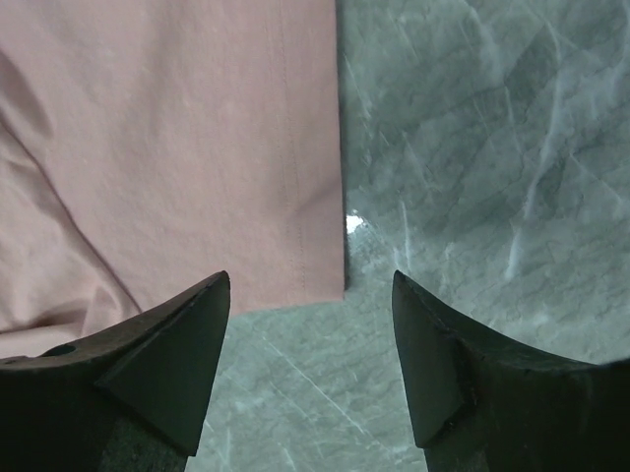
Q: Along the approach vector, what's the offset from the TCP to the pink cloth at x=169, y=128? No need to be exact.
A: 6 centimeters.
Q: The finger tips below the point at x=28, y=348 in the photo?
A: No.
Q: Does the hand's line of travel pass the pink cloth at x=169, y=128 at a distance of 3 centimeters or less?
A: No.
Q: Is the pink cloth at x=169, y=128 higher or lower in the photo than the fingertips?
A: Higher.
